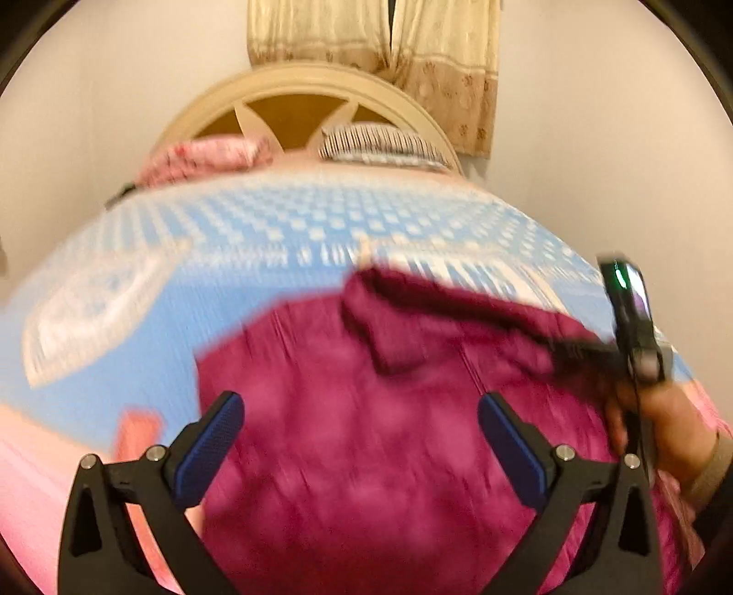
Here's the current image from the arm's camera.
Between the spot at x=245, y=374 and the spot at x=248, y=176, the nearer to the camera turns out to be the spot at x=245, y=374.
The camera depth at the spot at x=568, y=193 is 122 cm.
The distance between the lens and the spot at x=129, y=382 is 20 cm.
